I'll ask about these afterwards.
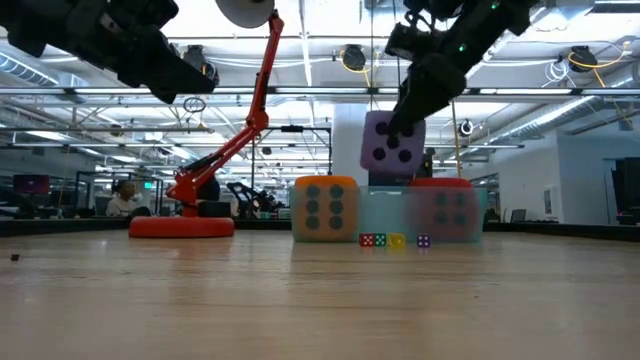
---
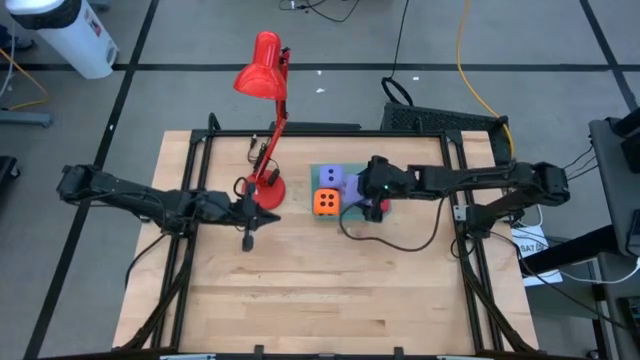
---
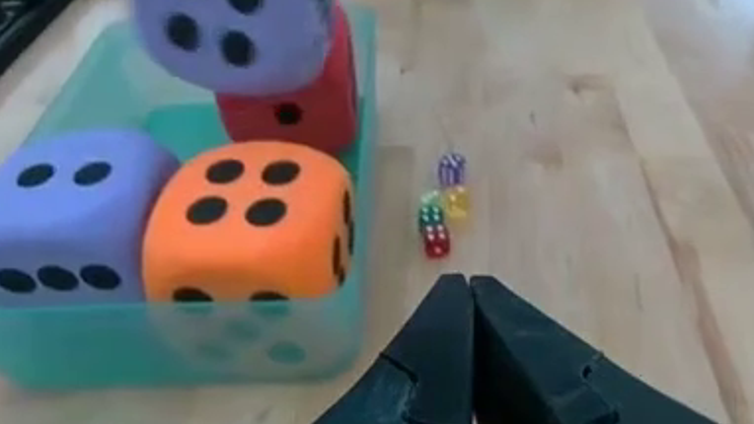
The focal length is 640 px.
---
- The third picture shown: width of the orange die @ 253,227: 8 centimetres
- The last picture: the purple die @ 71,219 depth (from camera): 26 centimetres
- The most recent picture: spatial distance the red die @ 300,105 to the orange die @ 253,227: 9 centimetres
